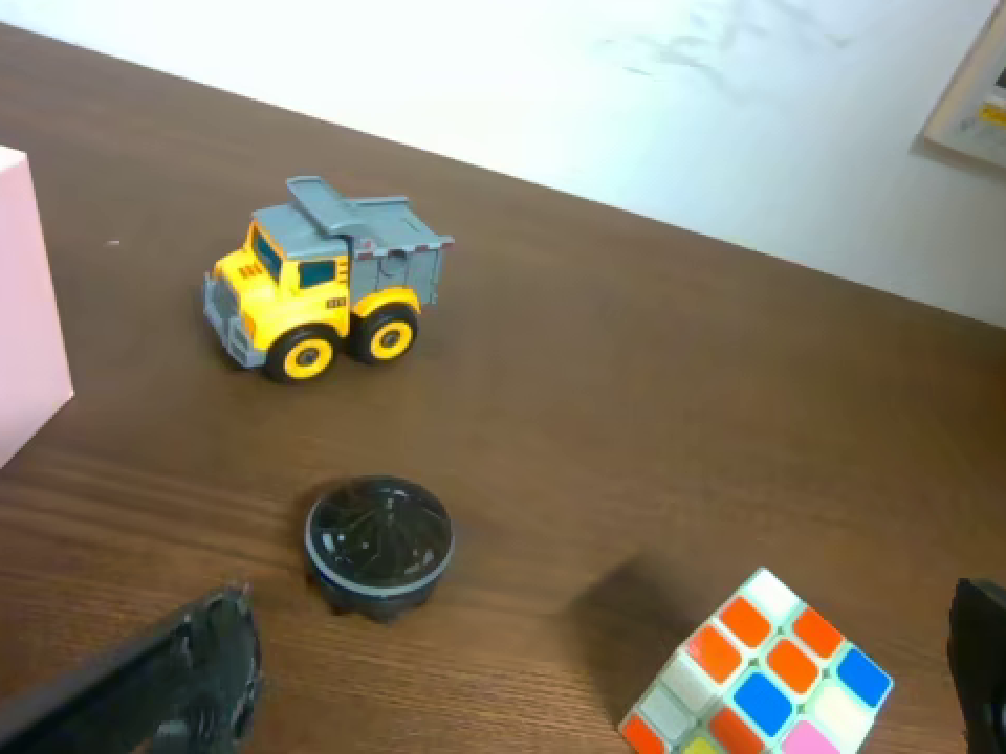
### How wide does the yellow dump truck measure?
about 91mm

